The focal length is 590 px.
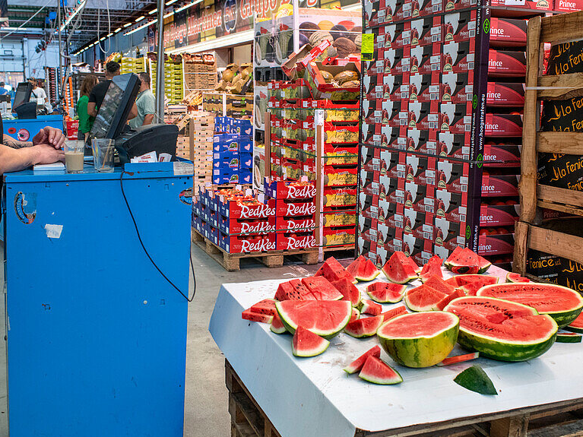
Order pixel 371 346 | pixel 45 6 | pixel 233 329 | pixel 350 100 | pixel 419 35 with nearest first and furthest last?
pixel 371 346
pixel 233 329
pixel 419 35
pixel 350 100
pixel 45 6

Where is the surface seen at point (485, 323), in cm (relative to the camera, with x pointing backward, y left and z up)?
(-219, -72, -39)

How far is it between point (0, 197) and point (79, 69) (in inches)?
878

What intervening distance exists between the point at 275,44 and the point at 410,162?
426 cm

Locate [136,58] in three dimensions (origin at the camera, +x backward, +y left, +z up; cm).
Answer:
(-2385, 621, 641)

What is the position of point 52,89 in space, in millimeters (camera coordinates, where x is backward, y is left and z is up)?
(-32252, 13007, 7011)

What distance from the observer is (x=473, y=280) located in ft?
9.48

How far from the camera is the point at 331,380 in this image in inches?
76.4

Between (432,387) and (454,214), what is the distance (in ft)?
8.24

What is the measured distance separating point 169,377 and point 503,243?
260 cm

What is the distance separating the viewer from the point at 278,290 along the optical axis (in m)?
2.68

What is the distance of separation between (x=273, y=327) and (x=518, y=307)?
0.97 m

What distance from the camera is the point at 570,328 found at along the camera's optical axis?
2.44 meters

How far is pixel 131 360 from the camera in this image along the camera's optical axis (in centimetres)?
263

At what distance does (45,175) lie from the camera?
2364mm

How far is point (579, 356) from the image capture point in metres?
2.19

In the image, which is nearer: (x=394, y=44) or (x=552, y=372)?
(x=552, y=372)

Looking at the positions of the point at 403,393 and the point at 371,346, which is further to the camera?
the point at 371,346

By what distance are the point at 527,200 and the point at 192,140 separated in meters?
6.90

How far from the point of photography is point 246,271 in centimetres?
662

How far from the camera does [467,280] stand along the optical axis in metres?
2.90

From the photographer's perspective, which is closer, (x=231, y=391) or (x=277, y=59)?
(x=231, y=391)

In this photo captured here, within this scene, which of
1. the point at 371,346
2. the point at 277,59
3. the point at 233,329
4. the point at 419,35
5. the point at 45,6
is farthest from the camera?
the point at 45,6
